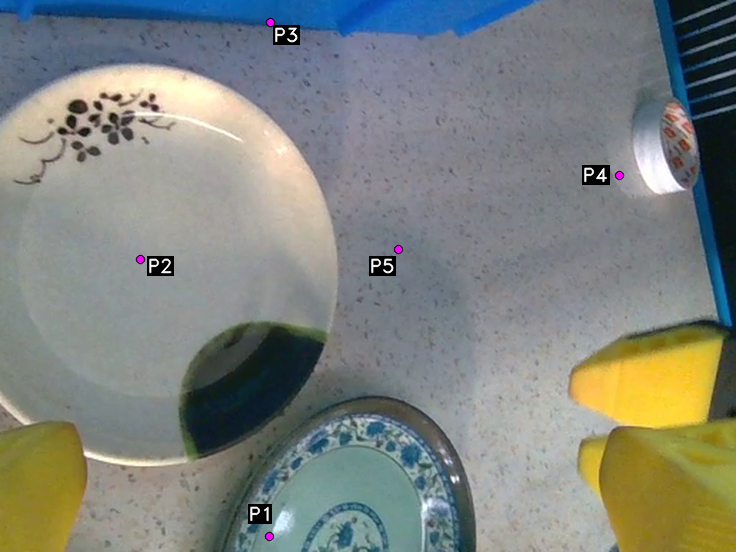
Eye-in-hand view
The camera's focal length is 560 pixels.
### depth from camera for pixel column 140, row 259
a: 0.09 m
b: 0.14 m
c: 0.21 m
c

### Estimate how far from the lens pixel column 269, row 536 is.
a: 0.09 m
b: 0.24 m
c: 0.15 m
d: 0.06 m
b

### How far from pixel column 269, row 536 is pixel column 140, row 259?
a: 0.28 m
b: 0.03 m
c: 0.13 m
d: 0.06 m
c

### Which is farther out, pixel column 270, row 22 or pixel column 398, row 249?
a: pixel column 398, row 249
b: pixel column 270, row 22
a

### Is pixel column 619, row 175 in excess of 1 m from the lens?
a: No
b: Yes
a

